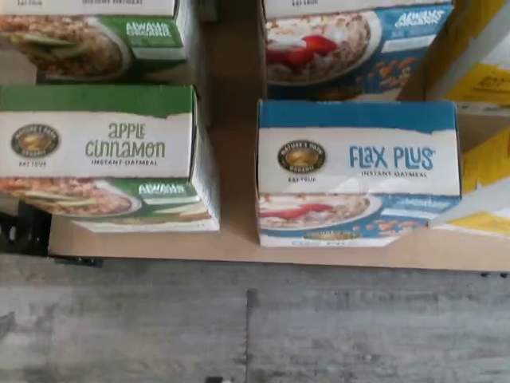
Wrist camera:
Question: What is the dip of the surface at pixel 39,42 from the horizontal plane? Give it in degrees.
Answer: 89

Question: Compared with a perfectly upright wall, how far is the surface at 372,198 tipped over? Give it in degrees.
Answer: 8

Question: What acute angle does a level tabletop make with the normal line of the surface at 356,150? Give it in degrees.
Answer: 84

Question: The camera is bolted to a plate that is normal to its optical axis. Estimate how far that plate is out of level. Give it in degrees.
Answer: 10

